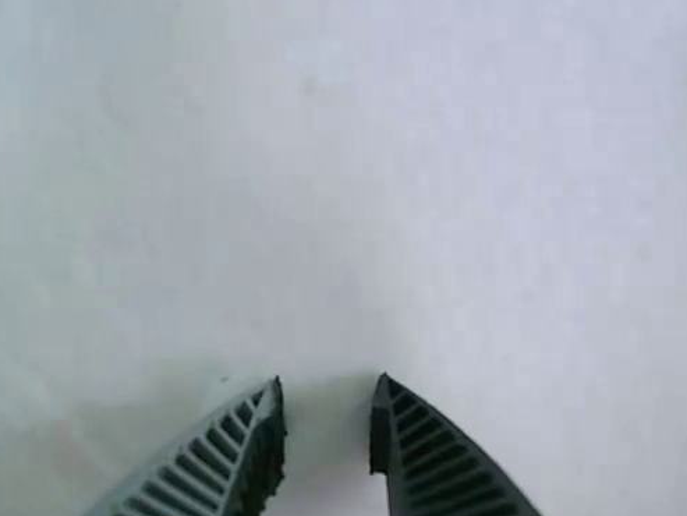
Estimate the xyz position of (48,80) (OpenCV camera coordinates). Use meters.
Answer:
(-0.065, -0.039, 0.140)

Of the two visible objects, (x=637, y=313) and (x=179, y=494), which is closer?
(x=179, y=494)

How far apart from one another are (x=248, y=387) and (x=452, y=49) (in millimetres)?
91

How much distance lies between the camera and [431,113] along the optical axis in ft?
0.488

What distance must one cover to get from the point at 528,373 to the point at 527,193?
0.042m

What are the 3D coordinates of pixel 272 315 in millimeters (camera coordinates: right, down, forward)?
(-16, 13, 144)

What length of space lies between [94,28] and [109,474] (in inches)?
3.93

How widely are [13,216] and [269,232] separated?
57 millimetres

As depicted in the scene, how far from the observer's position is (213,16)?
14.5 cm

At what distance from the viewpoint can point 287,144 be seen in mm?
145

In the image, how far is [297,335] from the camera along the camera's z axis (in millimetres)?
145

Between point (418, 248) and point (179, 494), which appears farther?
point (418, 248)

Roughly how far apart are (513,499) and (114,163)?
10.7 centimetres

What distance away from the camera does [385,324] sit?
147 millimetres

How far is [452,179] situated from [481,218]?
1.1 cm

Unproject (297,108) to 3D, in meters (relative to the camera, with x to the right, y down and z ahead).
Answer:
(-0.011, -0.034, 0.146)

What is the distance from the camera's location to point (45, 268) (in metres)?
0.139

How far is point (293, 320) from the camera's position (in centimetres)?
14.5

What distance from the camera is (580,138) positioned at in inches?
5.99

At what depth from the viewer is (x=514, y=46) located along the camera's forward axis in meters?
0.151
